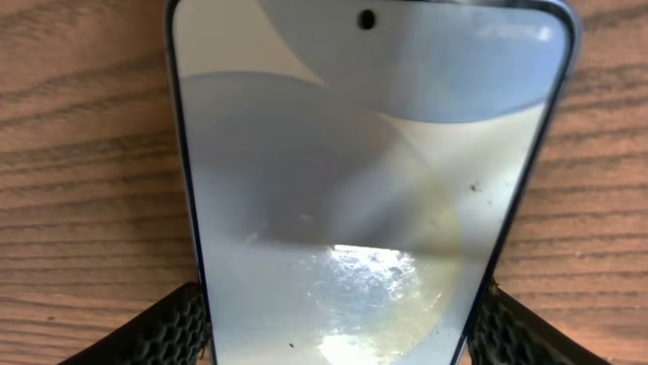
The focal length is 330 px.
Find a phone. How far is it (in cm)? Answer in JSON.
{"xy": [366, 106], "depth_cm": 6.4}
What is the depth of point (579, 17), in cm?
6.2
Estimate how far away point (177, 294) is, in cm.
8.1
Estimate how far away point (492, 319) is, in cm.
8.0
